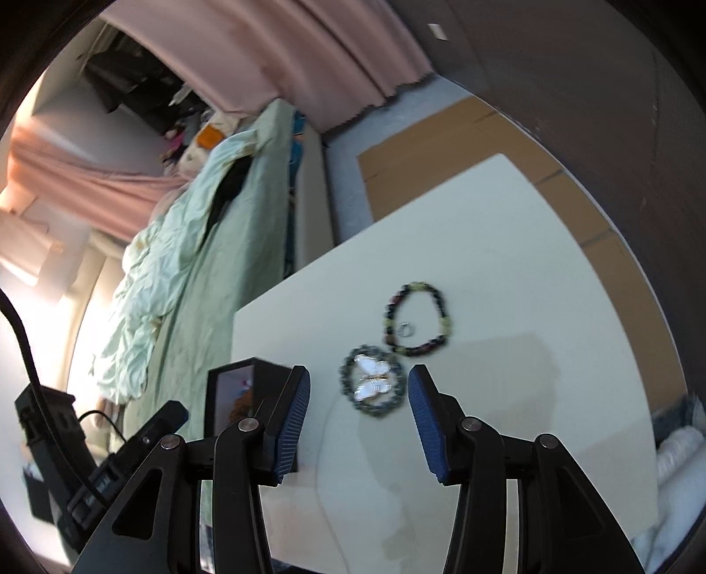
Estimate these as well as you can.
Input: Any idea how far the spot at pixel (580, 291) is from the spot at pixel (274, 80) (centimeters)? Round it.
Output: 160cm.
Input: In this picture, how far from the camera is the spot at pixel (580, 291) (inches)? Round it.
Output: 6in.
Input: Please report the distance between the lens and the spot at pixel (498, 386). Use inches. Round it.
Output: 6in.
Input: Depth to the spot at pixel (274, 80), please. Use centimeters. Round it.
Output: 104cm.
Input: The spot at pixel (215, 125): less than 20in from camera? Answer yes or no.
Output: No.
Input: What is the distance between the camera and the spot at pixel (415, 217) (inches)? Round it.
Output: 10in.
